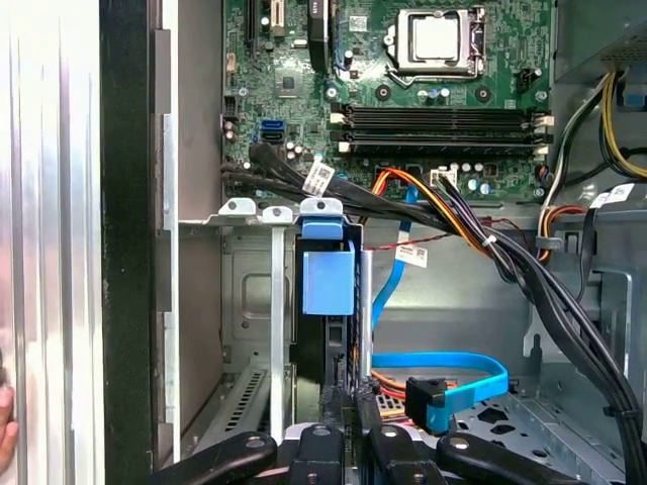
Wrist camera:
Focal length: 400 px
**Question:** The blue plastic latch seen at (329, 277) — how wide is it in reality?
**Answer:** about 0.8in

